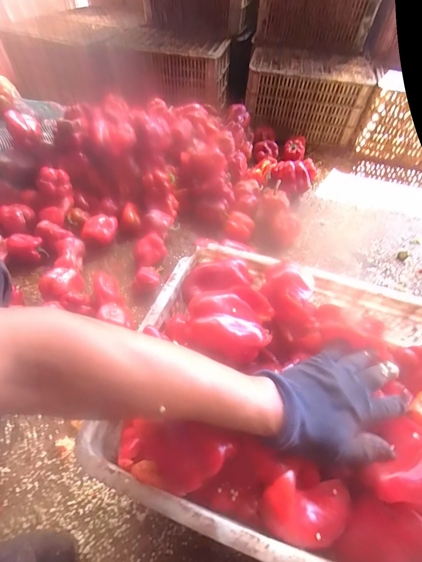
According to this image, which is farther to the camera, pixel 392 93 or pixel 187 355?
pixel 392 93

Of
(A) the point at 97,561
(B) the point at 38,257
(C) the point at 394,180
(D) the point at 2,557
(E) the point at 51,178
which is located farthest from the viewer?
(C) the point at 394,180

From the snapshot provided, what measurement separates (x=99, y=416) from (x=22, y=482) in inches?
17.62

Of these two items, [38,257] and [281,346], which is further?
[38,257]

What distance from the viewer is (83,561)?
0.44 m

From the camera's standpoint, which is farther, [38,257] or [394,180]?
[394,180]

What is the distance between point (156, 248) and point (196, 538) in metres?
0.63

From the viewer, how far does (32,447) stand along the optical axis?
53.9 cm

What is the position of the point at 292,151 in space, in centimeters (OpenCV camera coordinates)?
(34.3, -54.8, 118.8)

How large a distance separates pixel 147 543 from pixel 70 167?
122.7cm

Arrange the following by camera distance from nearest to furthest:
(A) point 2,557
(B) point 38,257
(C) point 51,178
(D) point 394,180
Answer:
1. (A) point 2,557
2. (B) point 38,257
3. (C) point 51,178
4. (D) point 394,180

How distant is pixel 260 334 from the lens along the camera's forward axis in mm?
357

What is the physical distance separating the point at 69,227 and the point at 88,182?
12.99 inches

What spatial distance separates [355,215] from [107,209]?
891 mm

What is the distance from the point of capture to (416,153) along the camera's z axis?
1198 millimetres

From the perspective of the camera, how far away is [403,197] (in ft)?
3.57

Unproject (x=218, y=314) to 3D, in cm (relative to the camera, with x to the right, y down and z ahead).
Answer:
(0.9, 4.2, 35.7)

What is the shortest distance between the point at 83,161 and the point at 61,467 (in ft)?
3.44

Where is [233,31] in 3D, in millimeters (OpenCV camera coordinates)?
(117, -1313, 1478)

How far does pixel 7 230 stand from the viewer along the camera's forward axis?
947 millimetres

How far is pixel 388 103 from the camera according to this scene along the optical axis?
1108 millimetres

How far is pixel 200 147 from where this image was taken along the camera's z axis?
111.3cm

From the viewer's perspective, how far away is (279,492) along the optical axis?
271mm
